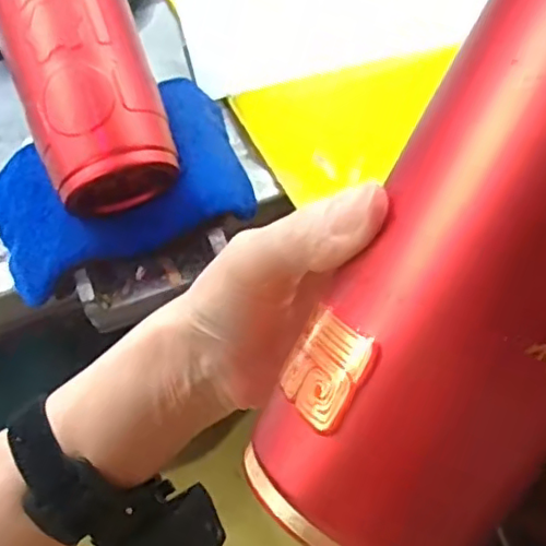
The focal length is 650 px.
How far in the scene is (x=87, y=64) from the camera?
0.38 meters

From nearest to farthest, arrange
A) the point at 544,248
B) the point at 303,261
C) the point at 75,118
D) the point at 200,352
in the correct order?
the point at 544,248 → the point at 303,261 → the point at 200,352 → the point at 75,118

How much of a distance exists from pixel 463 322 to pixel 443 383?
0.69 inches

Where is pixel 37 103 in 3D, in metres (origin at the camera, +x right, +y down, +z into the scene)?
(-0.139, -0.099, 0.383)

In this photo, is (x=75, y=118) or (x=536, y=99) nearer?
(x=536, y=99)

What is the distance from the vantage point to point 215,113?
47.3cm

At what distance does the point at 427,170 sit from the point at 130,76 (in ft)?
0.85

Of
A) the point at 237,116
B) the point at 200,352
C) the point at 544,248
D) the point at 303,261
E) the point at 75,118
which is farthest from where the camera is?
the point at 237,116

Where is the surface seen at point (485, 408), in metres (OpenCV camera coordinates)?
(0.057, 0.037, 0.178)

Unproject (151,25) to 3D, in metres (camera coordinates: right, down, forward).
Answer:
(-0.102, -0.202, 0.552)

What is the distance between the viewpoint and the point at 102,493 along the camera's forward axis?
27.3cm

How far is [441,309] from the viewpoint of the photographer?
0.18 m

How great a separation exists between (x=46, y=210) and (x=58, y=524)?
217mm

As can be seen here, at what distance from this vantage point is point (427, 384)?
0.591 ft

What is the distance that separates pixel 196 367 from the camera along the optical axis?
0.26 metres

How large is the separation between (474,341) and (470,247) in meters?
0.03

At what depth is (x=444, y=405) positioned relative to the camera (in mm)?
180

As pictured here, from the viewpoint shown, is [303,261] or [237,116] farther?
[237,116]

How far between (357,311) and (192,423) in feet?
0.40

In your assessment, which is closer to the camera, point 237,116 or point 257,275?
point 257,275

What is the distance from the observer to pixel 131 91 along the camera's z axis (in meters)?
0.39

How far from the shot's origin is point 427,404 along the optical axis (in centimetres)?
18.1

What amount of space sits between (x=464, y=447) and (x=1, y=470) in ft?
0.63
